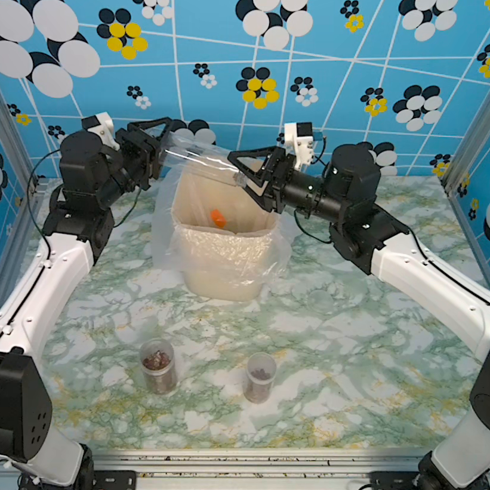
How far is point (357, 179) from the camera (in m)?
0.58
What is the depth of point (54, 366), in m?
0.90
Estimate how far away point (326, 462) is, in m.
0.81
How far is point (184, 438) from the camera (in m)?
0.81
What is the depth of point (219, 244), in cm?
77.6
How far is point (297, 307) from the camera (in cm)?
98.5
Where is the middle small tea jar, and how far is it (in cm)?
(260, 377), 77.0 cm
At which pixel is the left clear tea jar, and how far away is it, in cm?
(157, 354), 84.3 cm
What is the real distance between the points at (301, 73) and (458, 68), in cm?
35.6
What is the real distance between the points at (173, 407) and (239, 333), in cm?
20.2
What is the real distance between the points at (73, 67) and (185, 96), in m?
0.26
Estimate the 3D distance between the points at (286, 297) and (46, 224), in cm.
59.4
